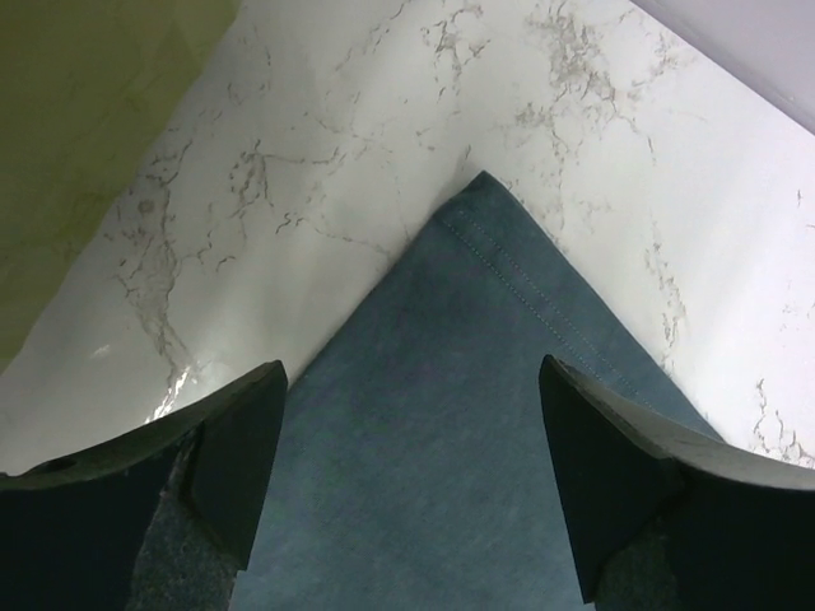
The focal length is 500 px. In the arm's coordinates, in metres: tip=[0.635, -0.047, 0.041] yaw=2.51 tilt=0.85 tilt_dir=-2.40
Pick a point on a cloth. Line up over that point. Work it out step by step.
Cloth: pixel (420, 484)
Spot straight below the gripper: (396, 359)
Gap right in the picture ≈ 0.009 m
Gap up in the picture ≈ -0.045 m
Picture right, in the arm's axes = (cos(yaw), sin(yaw)) = (cos(2.51), sin(2.51)) = (-0.807, 0.590)
Picture up, in the arm's axes = (-sin(yaw), cos(yaw)) = (-0.590, -0.807)
Move = gap right · picture right + gap up · picture up = 0.009 · (-0.807, 0.590) + (-0.045) · (-0.590, -0.807) = (0.019, 0.042) m
Goal = tip + move = (0.635, -0.047) + (0.019, 0.042) = (0.654, -0.005) m
Length of the move = √(0.019² + 0.042²) = 0.046 m
Lined up before the move (within 0.02 m)? 0.046 ≥ 0.02, so no
